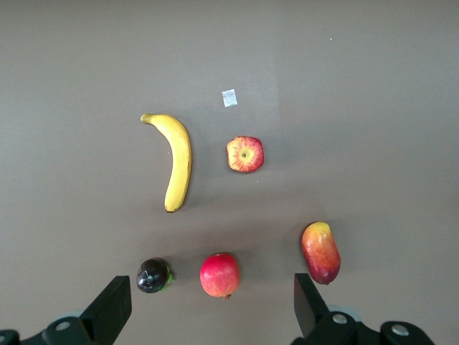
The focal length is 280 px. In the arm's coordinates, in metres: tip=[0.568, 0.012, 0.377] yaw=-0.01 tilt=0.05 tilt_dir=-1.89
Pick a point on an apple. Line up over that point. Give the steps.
Apple: at (245, 154)
Going straight down, the gripper lands at: (229, 180)
Offset right in the picture ~ 0.029 m
Offset up in the picture ~ 0.054 m
Picture right, in the arm's axes = (cos(yaw), sin(yaw)) = (cos(-0.01), sin(-0.01)) = (1.000, -0.010)
Picture up, in the arm's axes = (-sin(yaw), cos(yaw)) = (0.010, 1.000)
Move = offset right * picture right + offset up * picture up = 0.029 * (1.000, -0.010) + 0.054 * (0.010, 1.000) = (0.030, 0.054) m
Target = tip + move = (0.568, 0.012) + (0.030, 0.054) = (0.598, 0.066) m
Distance to move = sqrt(0.030**2 + 0.054**2) = 0.062 m
Already lined up (within 0.02 m)? 0.062 >= 0.02, so no
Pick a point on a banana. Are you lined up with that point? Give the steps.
Banana: at (178, 162)
Going straight down, the gripper lands at: (229, 180)
Offset right in the picture ~ -0.092 m
Offset up in the picture ~ 0.041 m
Picture right, in the arm's axes = (cos(yaw), sin(yaw)) = (cos(-0.01), sin(-0.01)) = (1.000, -0.010)
Picture up, in the arm's axes = (-sin(yaw), cos(yaw)) = (0.010, 1.000)
Move = offset right * picture right + offset up * picture up = -0.092 * (1.000, -0.010) + 0.041 * (0.010, 1.000) = (-0.092, 0.042) m
Target = tip + move = (0.568, 0.012) + (-0.092, 0.042) = (0.476, 0.054) m
Distance to move = sqrt((-0.092)**2 + 0.042**2) = 0.101 m
Lined up (within 0.02 m)? 0.101 >= 0.02, so no
